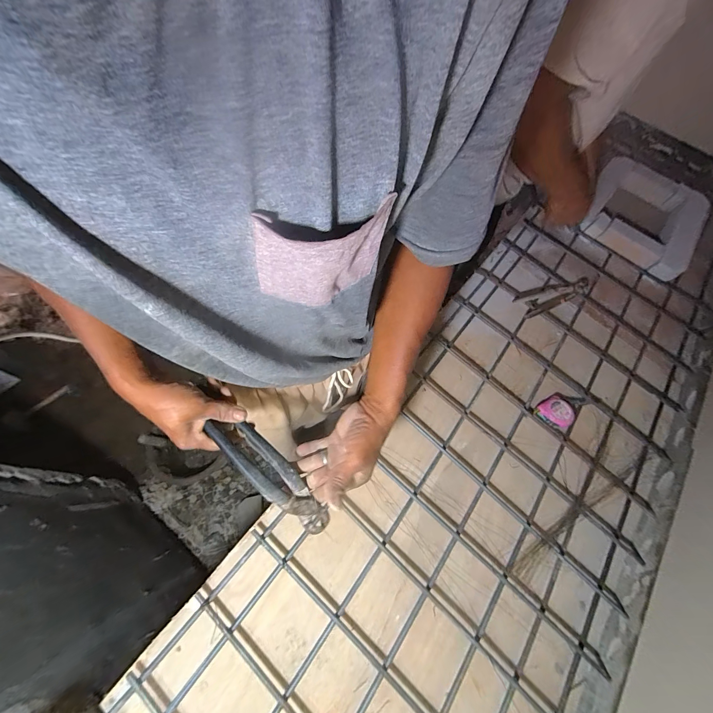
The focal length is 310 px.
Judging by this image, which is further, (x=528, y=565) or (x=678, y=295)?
(x=678, y=295)

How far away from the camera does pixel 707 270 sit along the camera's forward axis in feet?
2.858

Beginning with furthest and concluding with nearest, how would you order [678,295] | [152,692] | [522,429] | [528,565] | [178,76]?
1. [678,295]
2. [522,429]
3. [528,565]
4. [152,692]
5. [178,76]

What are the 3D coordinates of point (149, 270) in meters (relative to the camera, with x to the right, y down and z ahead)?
(-0.138, -0.057, 0.208)

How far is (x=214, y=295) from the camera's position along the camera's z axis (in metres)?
0.253

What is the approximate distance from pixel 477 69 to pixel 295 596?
64.9 centimetres

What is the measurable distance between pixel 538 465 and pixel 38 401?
1.695m

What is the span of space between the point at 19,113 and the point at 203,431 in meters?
0.327

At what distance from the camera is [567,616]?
1.717 ft

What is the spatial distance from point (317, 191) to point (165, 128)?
71 millimetres

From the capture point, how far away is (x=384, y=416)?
0.382m

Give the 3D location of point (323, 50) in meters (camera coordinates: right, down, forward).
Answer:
(-0.013, -0.120, 0.122)

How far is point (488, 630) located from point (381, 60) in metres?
0.722

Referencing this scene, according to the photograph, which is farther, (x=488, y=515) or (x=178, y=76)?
(x=488, y=515)

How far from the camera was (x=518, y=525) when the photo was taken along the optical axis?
0.567 meters

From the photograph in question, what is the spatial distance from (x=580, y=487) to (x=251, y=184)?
2.426ft

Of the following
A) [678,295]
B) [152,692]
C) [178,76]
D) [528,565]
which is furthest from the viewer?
[678,295]

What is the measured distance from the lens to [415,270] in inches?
14.12

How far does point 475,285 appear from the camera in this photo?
0.809m

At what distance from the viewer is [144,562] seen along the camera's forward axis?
30.38 inches

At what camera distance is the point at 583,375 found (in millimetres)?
710

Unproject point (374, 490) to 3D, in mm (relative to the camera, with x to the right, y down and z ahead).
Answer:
(32, 245, 571)

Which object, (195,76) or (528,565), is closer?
(195,76)
